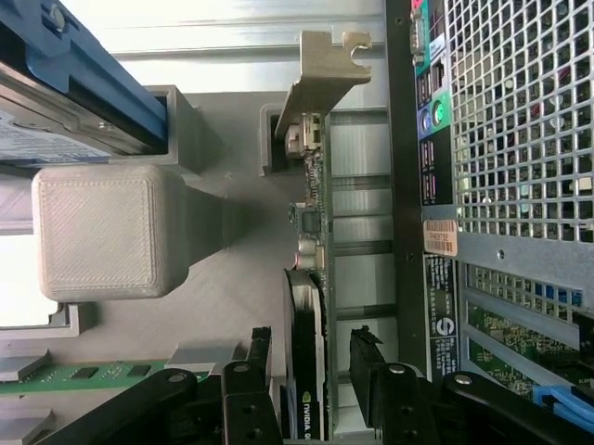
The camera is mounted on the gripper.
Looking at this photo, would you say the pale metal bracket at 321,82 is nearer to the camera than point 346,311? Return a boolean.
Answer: True
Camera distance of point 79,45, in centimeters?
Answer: 9.8
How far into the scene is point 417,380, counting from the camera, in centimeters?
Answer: 9.6
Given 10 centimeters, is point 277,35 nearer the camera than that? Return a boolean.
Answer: False
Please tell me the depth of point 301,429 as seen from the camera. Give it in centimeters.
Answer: 14.2
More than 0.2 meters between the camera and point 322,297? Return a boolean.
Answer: False
